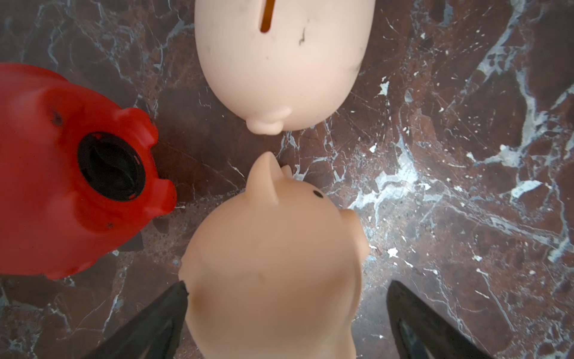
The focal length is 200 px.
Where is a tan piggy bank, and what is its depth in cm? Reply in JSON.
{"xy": [272, 264], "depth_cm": 9.7}
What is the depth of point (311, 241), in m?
0.101
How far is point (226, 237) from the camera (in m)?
0.102
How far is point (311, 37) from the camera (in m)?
0.084
